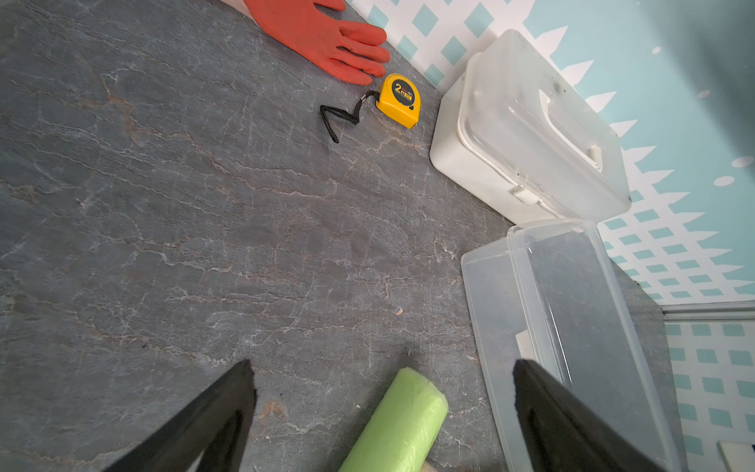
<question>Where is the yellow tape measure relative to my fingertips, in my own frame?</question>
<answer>2.0 centimeters to the right, 7.4 centimeters up, 31.0 centimeters forward</answer>
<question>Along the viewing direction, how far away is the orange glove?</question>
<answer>30.3 centimeters</answer>
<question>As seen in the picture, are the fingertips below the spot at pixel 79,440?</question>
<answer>no</answer>
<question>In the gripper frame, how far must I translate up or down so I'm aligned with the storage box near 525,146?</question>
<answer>3.0 centimeters up</answer>
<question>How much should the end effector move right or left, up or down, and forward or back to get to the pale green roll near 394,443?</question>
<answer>1.1 centimeters to the right, 15.0 centimeters down, 5.3 centimeters forward</answer>
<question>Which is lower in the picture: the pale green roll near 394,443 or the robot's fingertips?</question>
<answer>the pale green roll near 394,443</answer>
